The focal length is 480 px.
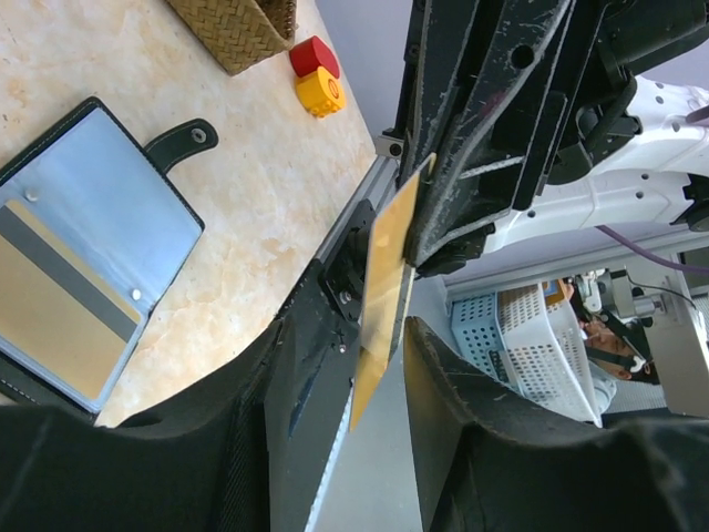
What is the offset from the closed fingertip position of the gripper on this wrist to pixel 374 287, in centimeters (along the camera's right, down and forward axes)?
(0.8, -1.3, -0.1)

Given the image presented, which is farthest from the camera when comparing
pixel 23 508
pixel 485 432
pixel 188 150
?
pixel 188 150

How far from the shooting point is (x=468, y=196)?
0.626 ft

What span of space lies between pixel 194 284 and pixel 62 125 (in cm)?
11.9

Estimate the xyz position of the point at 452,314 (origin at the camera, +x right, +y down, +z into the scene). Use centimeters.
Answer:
(17.9, 8.8, 88.1)

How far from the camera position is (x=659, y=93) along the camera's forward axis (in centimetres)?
34.4

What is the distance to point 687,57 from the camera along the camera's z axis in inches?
23.35

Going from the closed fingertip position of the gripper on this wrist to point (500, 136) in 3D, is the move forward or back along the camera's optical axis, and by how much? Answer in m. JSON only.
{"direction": "forward", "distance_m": 0.045}

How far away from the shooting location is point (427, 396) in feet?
0.321

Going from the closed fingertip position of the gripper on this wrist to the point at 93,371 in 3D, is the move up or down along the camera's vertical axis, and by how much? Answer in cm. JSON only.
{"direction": "down", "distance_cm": 3.1}

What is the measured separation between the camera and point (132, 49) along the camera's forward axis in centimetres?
31.4

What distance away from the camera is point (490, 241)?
48.0cm

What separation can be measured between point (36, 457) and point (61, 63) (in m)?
0.298

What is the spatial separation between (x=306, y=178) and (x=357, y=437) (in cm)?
26.4

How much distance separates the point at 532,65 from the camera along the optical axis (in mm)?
164

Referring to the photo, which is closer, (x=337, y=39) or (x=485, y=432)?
(x=485, y=432)

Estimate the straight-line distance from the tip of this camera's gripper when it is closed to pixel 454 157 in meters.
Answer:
0.065

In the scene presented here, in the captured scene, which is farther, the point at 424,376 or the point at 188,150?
the point at 188,150

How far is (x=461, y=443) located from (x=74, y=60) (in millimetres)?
304

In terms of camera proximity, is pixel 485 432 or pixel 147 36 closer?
pixel 485 432

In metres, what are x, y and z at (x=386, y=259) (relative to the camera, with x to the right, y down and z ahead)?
(0.010, -0.002, 0.149)

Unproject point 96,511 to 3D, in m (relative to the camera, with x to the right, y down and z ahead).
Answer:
(-0.021, 0.020, 0.038)

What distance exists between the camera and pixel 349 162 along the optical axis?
625mm

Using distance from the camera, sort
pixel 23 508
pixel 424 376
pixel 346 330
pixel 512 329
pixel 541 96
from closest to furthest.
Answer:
pixel 23 508 → pixel 424 376 → pixel 541 96 → pixel 346 330 → pixel 512 329

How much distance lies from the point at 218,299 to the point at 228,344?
32mm

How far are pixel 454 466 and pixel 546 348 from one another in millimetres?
788

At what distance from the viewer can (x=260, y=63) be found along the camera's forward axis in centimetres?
47.3
